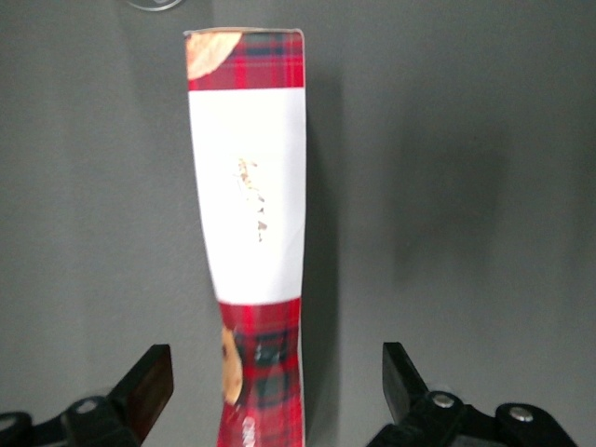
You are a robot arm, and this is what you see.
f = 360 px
At which pixel can you see the red cookie box, and how far away, in meters? If something is missing from the image, reply 'none'. -> x=252, y=224, 0.145 m
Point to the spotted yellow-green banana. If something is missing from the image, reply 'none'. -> none
